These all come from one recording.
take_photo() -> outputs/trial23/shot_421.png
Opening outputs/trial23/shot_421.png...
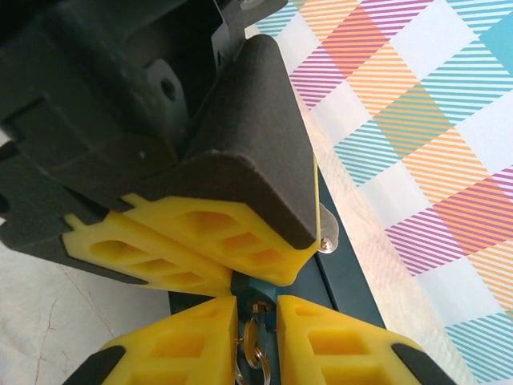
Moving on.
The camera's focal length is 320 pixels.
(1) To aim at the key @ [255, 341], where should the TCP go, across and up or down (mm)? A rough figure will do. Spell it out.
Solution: left: one millimetre, down: four millimetres
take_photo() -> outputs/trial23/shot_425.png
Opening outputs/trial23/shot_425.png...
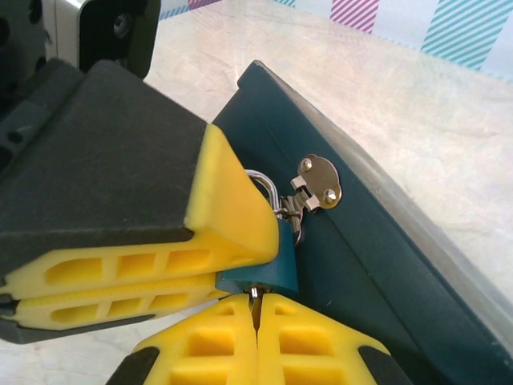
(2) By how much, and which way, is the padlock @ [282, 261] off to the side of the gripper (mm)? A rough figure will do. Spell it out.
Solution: right: seven millimetres
